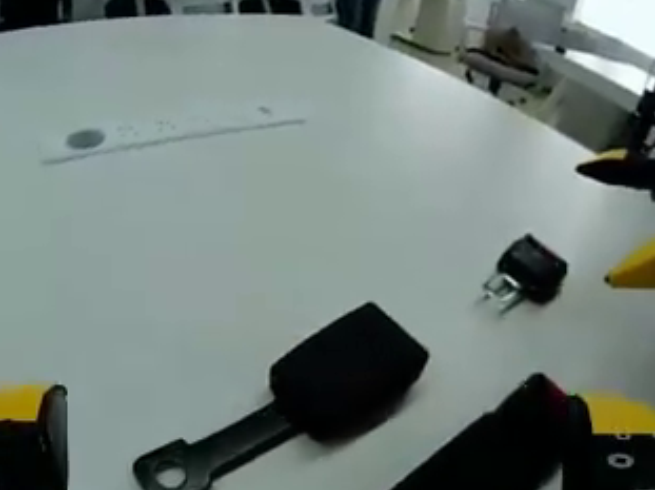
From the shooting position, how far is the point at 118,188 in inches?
13.65

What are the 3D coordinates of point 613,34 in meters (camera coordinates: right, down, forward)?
(2.587, -1.763, 3.039)

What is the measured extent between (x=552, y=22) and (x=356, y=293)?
108.02 inches

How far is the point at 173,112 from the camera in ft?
1.576

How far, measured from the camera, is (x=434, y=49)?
384.0 cm

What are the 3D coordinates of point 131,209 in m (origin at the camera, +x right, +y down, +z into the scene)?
(-0.155, -0.025, 0.328)

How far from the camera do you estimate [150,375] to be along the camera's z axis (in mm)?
222

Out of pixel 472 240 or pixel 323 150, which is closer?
pixel 472 240

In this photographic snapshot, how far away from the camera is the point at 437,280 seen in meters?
0.329

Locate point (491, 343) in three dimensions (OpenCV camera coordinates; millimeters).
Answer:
(111, 70, 286)

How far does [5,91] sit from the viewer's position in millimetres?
462

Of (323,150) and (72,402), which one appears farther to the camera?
(323,150)

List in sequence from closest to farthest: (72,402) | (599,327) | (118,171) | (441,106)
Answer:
1. (72,402)
2. (599,327)
3. (118,171)
4. (441,106)

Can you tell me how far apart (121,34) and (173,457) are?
806 millimetres

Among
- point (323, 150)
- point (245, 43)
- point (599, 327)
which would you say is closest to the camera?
point (599, 327)

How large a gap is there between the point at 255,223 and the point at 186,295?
9.3 cm

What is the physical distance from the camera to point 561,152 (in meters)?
0.605

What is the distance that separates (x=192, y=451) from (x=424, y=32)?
14.376ft

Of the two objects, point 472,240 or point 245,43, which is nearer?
point 472,240

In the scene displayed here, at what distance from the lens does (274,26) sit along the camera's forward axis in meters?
0.947

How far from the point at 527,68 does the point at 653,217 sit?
2084mm

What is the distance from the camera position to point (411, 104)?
2.108 feet

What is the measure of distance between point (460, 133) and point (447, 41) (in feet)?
12.462
